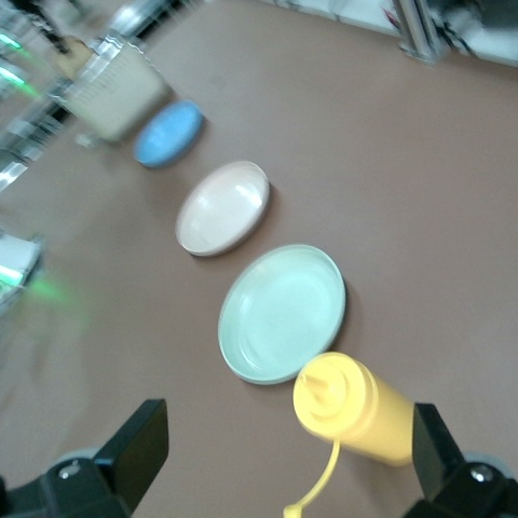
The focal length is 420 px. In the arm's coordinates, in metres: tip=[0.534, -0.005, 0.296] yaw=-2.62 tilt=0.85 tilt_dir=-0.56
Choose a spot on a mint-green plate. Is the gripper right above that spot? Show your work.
Mint-green plate: pixel (284, 307)
Where the gripper would land: (463, 488)
Error right in the image ≈ -0.197 m
Error up in the image ≈ 0.239 m
Image right, in the arm's axes = (cos(yaw), sin(yaw)) = (cos(-2.62), sin(-2.62)) = (-0.867, -0.498)
Image up, in the arm's axes = (-sin(yaw), cos(yaw)) = (0.498, -0.867)
Move = error right · image right + error up · image up = -0.197 · (-0.867, -0.498) + 0.239 · (0.498, -0.867) = (0.290, -0.109) m
Goal = tip + move = (0.534, -0.005) + (0.290, -0.109) = (0.824, -0.114) m
Distance to move = √(0.290² + (-0.109)²) = 0.310 m
Lined up (within 0.02 m)? 0.310 ≥ 0.02, so no
